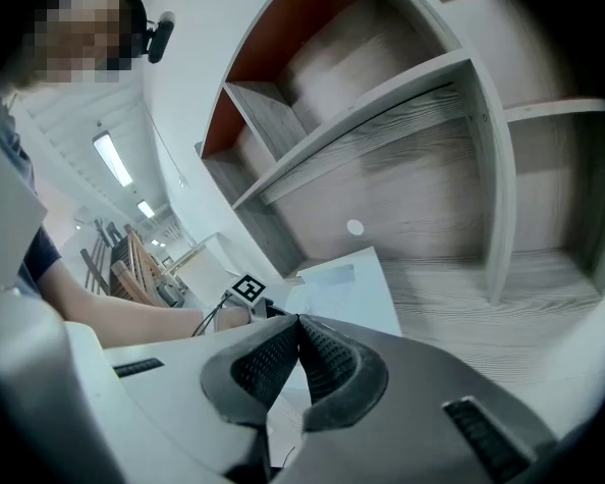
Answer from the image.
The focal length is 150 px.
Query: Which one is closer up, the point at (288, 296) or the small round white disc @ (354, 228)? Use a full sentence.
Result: From the camera's viewpoint, the closer of the point at (288, 296) and the small round white disc @ (354, 228) is the small round white disc @ (354, 228).
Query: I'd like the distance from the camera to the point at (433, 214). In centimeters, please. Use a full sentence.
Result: Relative to the camera, the point at (433, 214) sits at a depth of 25.3 cm.
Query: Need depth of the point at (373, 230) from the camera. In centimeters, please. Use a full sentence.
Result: Measured from the camera, the point at (373, 230) is 37.2 cm away.
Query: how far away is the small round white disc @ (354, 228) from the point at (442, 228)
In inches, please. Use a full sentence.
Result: The distance of the point at (442, 228) from the small round white disc @ (354, 228) is about 8.3 in.
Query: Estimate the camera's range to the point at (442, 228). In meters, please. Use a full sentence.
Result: The distance between the lens and the point at (442, 228) is 0.255 m.
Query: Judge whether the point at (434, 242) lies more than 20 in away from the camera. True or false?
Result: False.
